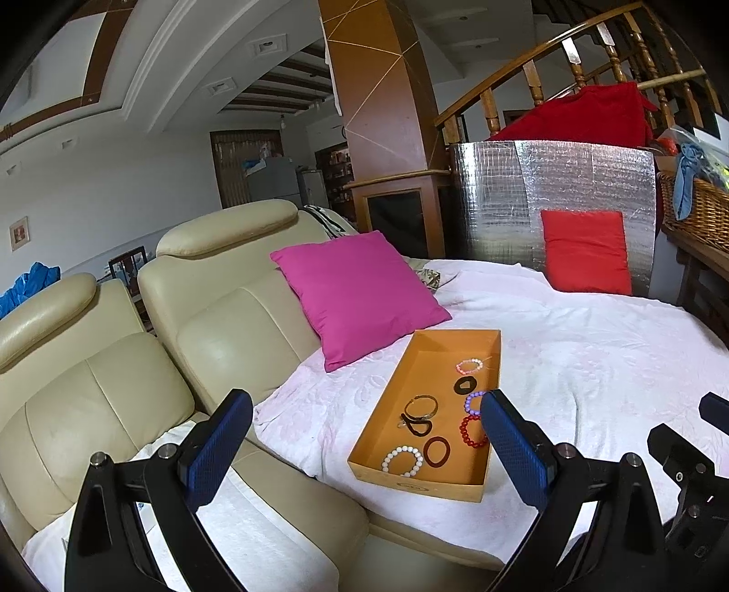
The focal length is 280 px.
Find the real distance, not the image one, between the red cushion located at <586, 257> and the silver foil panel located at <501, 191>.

48.6 centimetres.

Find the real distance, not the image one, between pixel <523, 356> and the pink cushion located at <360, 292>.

43.1 centimetres.

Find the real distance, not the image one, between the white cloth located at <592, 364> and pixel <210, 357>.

88.4 centimetres.

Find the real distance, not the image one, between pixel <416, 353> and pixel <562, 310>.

49.3 centimetres.

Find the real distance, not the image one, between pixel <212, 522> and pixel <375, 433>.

32.3 centimetres.

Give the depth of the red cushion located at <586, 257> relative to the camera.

83.4 centimetres.

